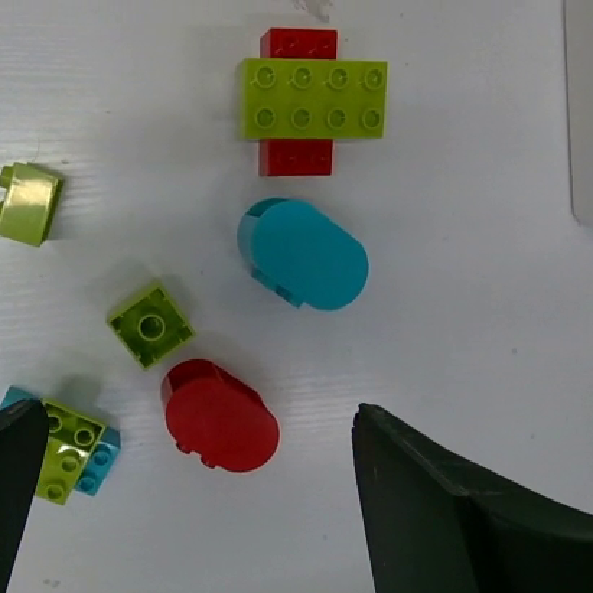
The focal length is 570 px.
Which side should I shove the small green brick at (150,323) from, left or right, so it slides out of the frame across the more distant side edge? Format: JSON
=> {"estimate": "left"}
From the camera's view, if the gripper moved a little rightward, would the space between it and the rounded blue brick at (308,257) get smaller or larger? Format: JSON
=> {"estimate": "smaller"}
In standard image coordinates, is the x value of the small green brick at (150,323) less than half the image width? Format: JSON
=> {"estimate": "yes"}
